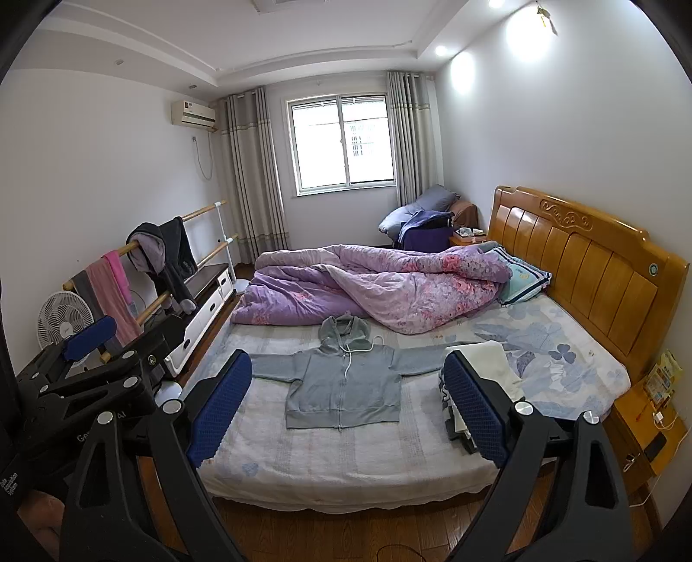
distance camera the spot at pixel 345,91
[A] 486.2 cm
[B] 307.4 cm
[B] 307.4 cm
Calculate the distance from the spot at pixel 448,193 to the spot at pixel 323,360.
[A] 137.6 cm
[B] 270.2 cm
[B] 270.2 cm
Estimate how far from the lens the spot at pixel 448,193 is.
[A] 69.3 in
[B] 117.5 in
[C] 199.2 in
[B] 117.5 in
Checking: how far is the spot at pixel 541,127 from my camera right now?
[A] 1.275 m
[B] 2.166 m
[A] 1.275 m
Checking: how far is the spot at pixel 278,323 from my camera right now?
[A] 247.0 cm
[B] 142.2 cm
[B] 142.2 cm
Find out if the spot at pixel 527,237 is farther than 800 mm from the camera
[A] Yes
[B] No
[A] Yes
